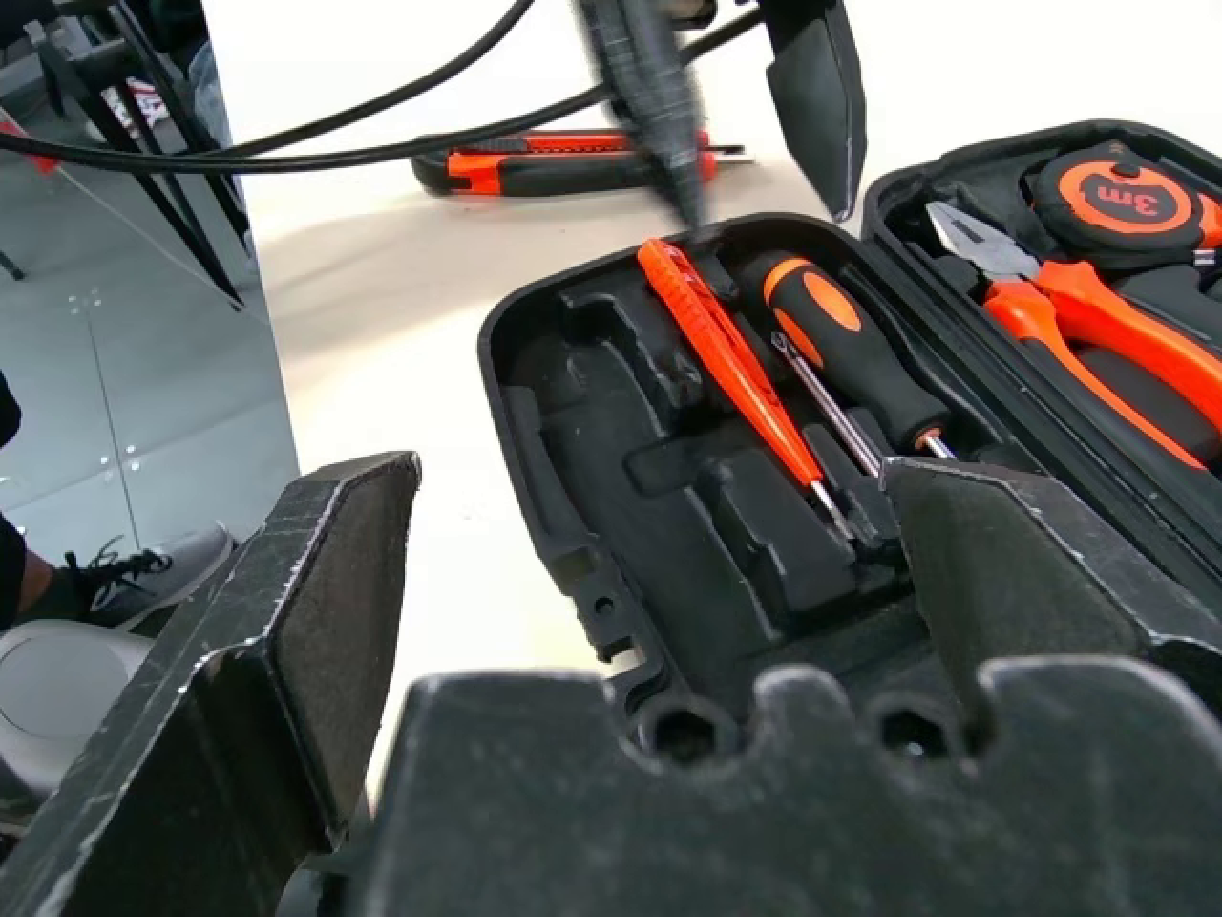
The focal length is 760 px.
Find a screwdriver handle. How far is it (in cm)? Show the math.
Position in the image: (833, 333)
Edges: (823, 372), (873, 322)
Size in the image = sqrt((873 - 823)^2 + (372 - 322)^2) = 71 px
Physical size ≈ 2.2 cm
Distance from the camera = focal length * physical size / size in the image = 760 * 2.2 / 71 = 23.5 cm
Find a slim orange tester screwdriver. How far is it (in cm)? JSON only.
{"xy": [676, 281], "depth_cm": 24.8}
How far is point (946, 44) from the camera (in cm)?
38.8
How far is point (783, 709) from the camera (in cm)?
5.1
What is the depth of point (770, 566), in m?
0.199
